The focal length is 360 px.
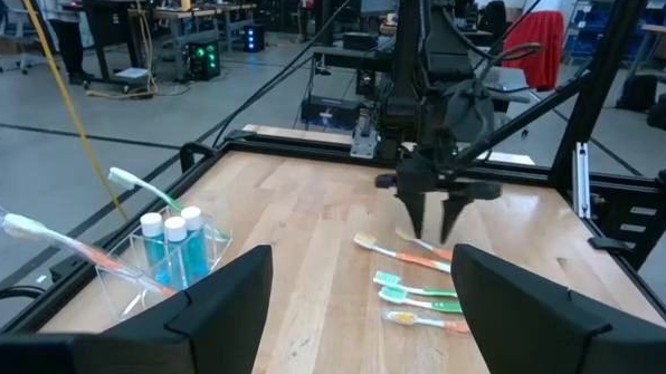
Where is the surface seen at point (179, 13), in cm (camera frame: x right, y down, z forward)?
(-175.1, -197.2, 409.8)

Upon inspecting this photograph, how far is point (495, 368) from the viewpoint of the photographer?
8.4 cm

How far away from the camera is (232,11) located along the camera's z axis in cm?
532.8

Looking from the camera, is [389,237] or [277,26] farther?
[277,26]

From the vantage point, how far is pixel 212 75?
4.626 m

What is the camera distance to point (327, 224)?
58.7cm

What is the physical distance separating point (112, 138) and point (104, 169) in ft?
1.784

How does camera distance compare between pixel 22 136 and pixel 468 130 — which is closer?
pixel 468 130

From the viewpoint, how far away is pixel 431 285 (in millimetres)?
479

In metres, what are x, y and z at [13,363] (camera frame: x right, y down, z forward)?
(-0.032, 0.018, 0.035)

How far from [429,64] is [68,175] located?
2641 millimetres

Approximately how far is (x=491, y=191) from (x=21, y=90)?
4.938m

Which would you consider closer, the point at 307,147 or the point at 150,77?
the point at 307,147

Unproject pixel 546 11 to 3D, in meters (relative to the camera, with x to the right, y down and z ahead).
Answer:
(1.701, -1.394, 2.901)

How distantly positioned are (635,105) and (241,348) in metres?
5.490

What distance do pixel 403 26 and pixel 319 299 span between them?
50.4 centimetres

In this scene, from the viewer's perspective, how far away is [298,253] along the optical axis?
1.706ft

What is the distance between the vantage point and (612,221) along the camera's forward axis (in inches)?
29.98

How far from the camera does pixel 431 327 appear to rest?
0.414 metres

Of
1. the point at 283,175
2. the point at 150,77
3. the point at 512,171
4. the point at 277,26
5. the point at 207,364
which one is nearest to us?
the point at 207,364

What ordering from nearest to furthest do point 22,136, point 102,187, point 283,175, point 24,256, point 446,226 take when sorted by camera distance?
1. point 446,226
2. point 283,175
3. point 24,256
4. point 102,187
5. point 22,136

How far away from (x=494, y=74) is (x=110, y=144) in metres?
2.736

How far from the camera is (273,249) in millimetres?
524
